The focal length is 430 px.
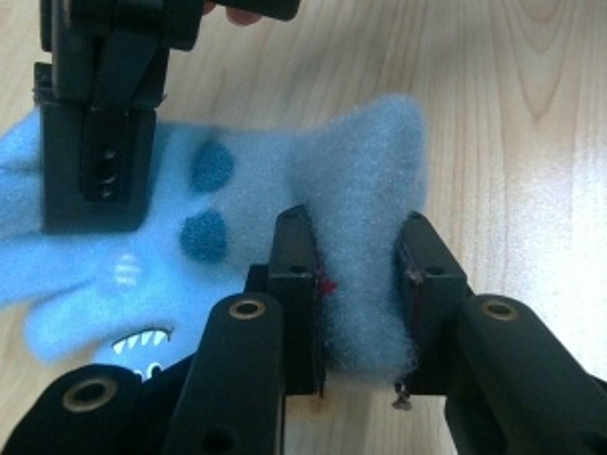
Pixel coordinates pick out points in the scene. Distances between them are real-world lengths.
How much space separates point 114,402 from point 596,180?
15.2 centimetres

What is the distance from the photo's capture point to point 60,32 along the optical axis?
86mm

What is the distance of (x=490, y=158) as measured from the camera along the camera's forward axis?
15.1cm

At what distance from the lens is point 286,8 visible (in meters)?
0.139

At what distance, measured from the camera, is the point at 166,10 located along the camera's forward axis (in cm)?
8.0

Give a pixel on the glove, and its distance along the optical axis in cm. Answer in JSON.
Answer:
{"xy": [364, 216], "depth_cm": 8.8}

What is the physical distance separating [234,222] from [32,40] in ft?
0.685

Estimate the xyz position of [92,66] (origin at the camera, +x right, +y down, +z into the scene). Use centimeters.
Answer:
(-4.4, -3.4, 9.1)

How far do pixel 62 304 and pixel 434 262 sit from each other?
94 millimetres

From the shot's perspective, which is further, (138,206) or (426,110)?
(426,110)

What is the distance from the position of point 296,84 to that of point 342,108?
24 millimetres

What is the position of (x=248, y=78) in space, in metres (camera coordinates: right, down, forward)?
(-0.024, -0.065, 0.189)

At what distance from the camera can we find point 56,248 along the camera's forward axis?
11.9cm

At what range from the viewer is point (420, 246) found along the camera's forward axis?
8.5 cm

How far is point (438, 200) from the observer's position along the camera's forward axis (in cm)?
14.9

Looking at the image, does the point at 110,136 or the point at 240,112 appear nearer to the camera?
the point at 110,136

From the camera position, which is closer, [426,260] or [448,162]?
[426,260]

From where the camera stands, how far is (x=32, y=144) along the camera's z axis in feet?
0.344
